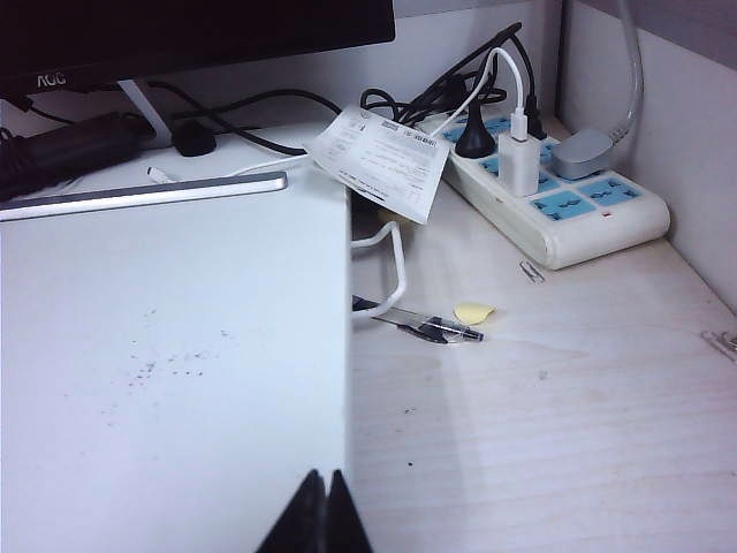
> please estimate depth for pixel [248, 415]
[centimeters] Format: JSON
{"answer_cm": 22.7}
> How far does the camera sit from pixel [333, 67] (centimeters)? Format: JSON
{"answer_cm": 58.1}
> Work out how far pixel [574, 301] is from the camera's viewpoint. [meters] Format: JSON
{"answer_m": 0.353}
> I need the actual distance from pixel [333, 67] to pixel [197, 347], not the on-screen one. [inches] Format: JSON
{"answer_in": 16.3}
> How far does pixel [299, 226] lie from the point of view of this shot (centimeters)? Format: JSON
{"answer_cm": 36.4}
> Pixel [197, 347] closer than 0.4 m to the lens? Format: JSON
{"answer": true}
